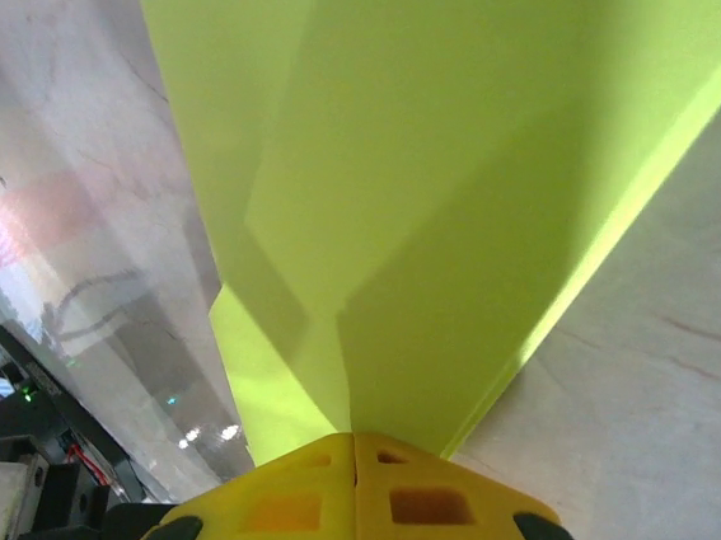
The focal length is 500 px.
range to point 85,380: 26 centimeters
camera proximity point 29,333 vs point 602,452: point 602,452
point 206,158 camera depth: 8 centimeters
depth of point 272,206: 7 centimeters
Distance (point 602,452, point 239,472): 13 centimeters
point 239,472 depth: 16 centimeters
point 191,160 distance from viewpoint: 8 centimeters
